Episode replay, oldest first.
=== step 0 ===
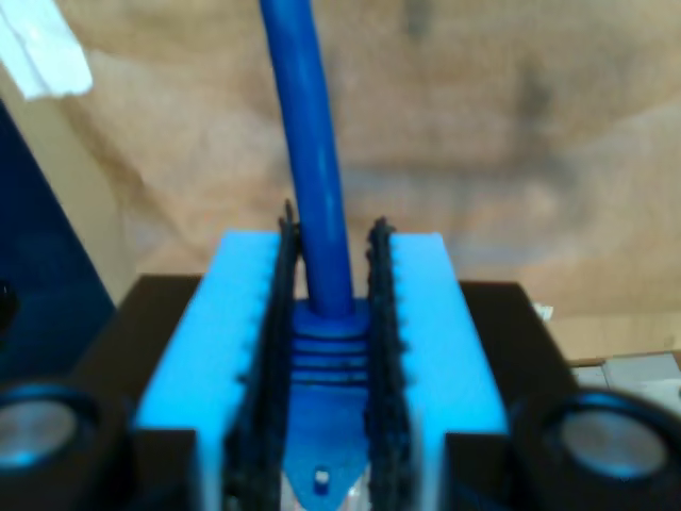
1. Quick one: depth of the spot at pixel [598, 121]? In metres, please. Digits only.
0.342
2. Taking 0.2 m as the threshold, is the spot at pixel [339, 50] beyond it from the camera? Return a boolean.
True
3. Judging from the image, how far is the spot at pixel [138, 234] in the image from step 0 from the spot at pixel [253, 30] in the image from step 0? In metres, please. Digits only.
0.161
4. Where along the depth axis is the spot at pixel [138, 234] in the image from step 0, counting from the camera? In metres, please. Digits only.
0.415
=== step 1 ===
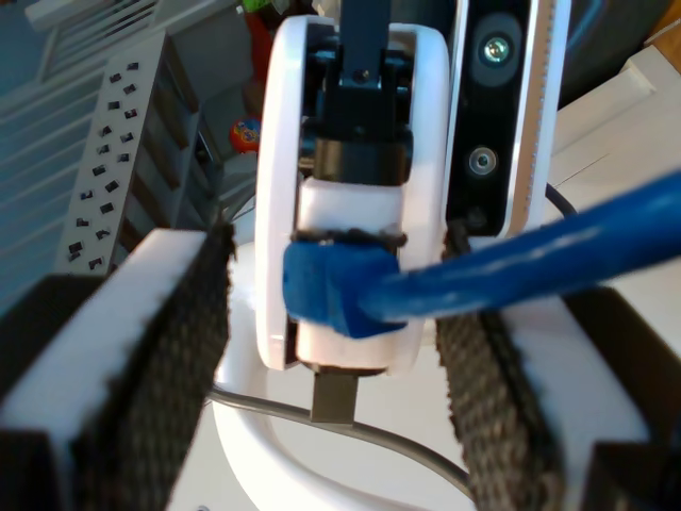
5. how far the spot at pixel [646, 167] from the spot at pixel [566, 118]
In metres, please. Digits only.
0.252
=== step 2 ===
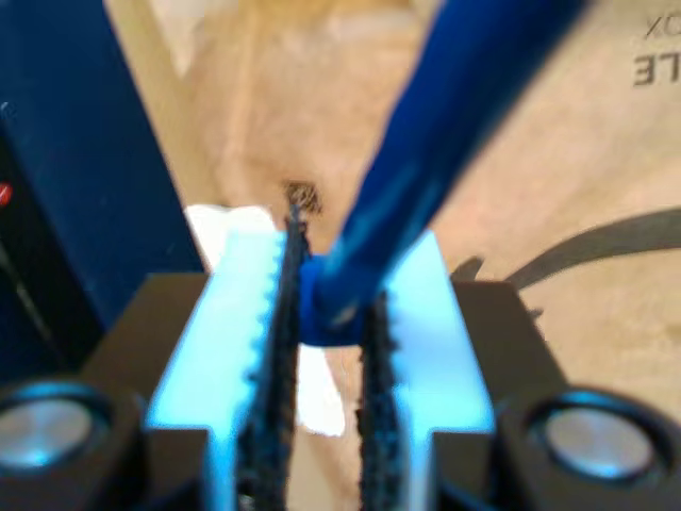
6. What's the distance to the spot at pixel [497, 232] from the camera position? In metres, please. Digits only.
0.294
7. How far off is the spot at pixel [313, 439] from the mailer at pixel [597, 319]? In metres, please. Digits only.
0.189
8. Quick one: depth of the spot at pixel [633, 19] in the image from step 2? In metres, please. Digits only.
0.237
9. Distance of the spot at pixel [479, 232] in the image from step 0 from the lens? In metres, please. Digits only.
0.391
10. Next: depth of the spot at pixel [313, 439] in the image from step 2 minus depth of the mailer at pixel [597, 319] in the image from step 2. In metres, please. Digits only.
0.096
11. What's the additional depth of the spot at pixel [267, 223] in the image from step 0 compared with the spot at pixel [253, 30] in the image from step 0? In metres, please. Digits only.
0.078
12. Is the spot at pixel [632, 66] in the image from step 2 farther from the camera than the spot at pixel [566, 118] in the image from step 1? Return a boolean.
False
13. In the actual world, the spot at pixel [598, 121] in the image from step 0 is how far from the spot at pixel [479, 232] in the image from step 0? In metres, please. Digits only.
0.091
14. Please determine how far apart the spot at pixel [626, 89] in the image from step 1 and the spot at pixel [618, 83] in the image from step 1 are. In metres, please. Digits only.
0.029
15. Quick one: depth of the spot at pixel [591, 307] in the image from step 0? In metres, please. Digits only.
0.428
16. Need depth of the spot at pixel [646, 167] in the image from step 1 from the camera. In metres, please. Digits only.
1.772
